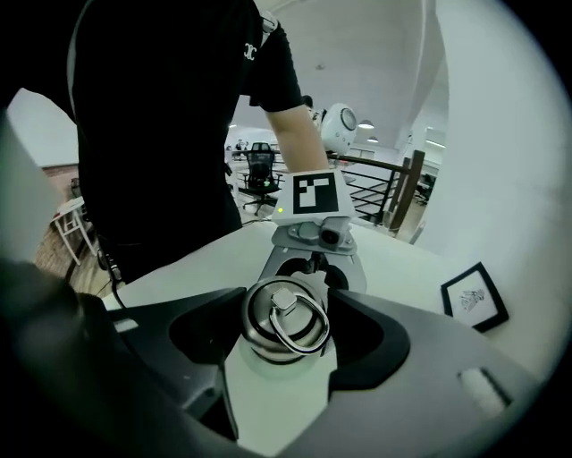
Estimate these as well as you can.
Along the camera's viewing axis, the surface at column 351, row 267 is 13 centimetres out.
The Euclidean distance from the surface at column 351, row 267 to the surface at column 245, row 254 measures 23 centimetres.
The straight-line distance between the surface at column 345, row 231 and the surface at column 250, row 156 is 245 centimetres.
